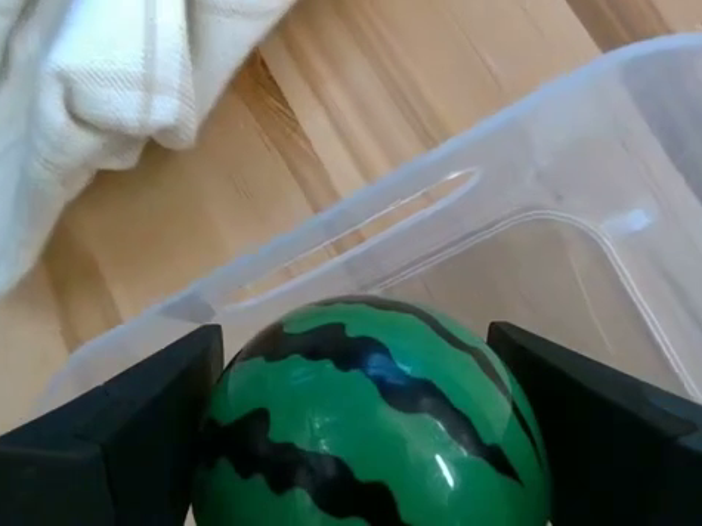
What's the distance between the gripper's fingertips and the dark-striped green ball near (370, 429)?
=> roughly 1.7 in
